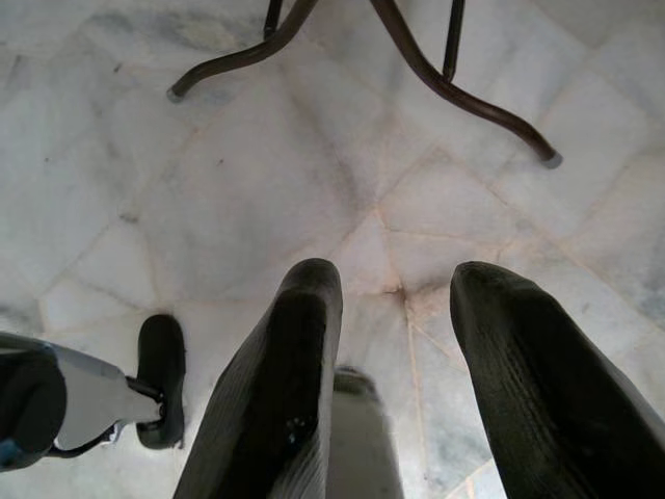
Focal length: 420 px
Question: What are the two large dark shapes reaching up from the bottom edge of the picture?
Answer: The gripper's fingers

Question: Tell me how far into the scene pixel x=588, y=168 sits, measured from the camera. Use mm. Answer in JSON.
Answer: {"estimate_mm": 664}

Question: Give the depth of the table legs seen at x=425, y=73 relative to the camera. Use mm. Answer in JSON.
Answer: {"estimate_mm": 509}

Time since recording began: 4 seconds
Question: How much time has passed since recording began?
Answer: 4 seconds have passed since recording began.

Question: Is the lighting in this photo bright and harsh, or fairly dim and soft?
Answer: Fairly dim and soft

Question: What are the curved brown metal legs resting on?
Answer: The curved brown metal legs are resting on a stone-tiled floor.

